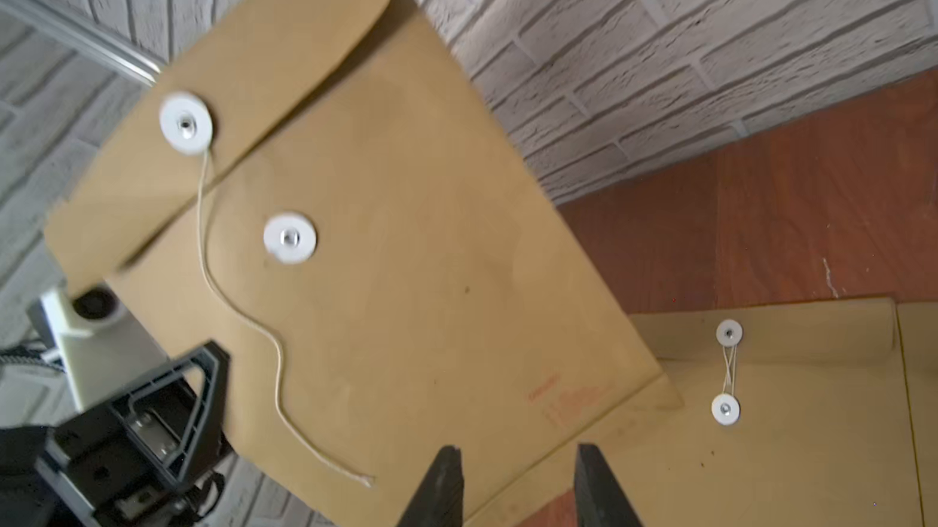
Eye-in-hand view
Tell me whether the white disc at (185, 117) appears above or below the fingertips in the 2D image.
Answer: above
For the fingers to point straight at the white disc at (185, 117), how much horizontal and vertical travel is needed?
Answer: left 14.7 centimeters and up 5.5 centimeters
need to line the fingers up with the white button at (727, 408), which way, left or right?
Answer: right
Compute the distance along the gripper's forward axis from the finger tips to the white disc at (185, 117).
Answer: around 11.4 centimeters
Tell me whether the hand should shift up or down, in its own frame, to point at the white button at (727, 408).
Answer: down
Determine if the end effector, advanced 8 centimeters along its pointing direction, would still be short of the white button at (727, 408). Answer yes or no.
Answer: yes
